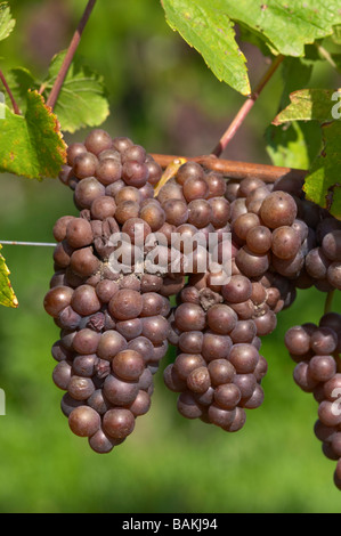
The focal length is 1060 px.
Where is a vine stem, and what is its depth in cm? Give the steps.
Location: (236, 168)
Opposite edges: (152, 155), (305, 176)
Size in pixels = √((305 - 152)² + (176 - 155)²) = 154 px
Real size ≈ 6.9 cm
Distance from the camera = focal length · real size / size in pixels = 1060 · 6.9 / 154 = 47.5 cm
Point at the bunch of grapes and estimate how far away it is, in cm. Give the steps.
Location: (106, 294)
Opposite edges: (104, 452), (106, 132)
Size in pixels = √((106 - 104)² + (452 - 132)²) = 320 px
Real size ≈ 13.2 cm
Distance from the camera = focal length · real size / size in pixels = 1060 · 13.2 / 320 = 43.7 cm
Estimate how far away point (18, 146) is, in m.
0.463
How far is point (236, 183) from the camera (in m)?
0.482
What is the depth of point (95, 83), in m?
0.538
